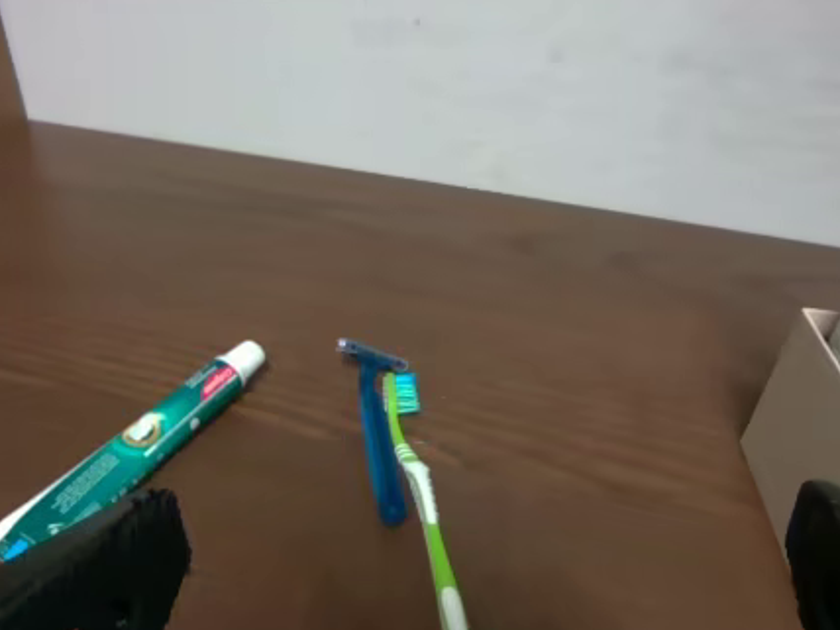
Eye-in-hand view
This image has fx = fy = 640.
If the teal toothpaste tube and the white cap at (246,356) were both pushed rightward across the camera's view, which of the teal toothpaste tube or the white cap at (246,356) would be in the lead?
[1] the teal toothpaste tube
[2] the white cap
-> 2
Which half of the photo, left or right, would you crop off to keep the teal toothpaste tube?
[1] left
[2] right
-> 2
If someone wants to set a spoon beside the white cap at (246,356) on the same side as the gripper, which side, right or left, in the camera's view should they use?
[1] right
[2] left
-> 1
